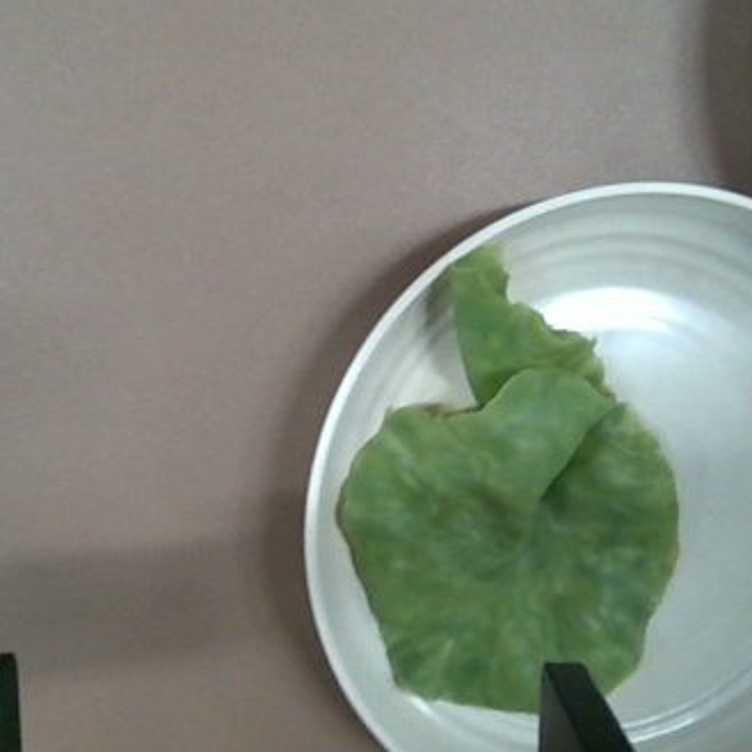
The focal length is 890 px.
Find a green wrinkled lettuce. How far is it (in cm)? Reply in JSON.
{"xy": [508, 524], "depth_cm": 26.3}
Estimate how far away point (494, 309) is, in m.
0.245
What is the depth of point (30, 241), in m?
0.254
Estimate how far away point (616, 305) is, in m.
0.272
